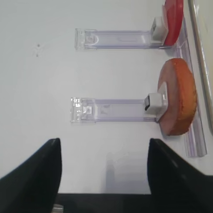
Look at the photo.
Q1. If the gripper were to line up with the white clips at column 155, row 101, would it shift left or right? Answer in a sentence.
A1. Relative to the end effector, the white clips at column 155, row 101 falls on the right.

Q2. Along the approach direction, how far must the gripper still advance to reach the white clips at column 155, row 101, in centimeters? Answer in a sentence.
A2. Only counting the approach direction, the white clips at column 155, row 101 is forward of the fingertip plane by 15.1 centimeters.

